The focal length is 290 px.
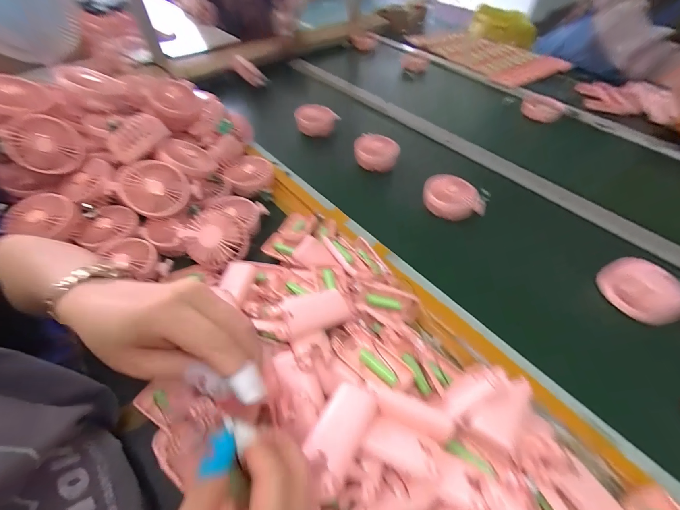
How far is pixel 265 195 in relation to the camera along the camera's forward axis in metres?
0.578

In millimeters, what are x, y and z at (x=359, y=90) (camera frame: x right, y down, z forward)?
(58, -486, 873)

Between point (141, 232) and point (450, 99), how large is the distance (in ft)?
3.419

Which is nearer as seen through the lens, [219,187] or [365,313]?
[365,313]

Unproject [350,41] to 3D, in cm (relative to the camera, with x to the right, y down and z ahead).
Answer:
(3.6, -77.6, 107.2)

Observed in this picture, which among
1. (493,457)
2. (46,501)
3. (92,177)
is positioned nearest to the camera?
(46,501)

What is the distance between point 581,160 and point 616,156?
70 millimetres

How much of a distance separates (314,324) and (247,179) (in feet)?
1.151

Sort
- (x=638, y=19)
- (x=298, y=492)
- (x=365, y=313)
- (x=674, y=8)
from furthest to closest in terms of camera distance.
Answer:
(x=674, y=8) → (x=638, y=19) → (x=365, y=313) → (x=298, y=492)

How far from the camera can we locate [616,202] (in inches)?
32.63

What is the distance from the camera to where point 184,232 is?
44.5 cm

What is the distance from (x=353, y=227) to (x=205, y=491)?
0.423 m

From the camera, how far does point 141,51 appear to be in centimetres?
88.7

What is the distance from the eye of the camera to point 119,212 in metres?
0.493

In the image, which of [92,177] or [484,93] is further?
[484,93]

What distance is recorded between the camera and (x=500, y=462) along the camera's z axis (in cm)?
29.0

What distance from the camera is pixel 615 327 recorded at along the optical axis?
654mm

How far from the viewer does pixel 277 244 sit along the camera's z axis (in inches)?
19.07

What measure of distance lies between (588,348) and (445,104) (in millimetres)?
870

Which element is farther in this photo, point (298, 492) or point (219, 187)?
point (219, 187)

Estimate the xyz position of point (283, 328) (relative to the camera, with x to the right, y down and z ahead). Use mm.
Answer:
(-63, 82, 329)

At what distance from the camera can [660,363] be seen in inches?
23.84

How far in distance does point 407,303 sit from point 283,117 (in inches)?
33.66
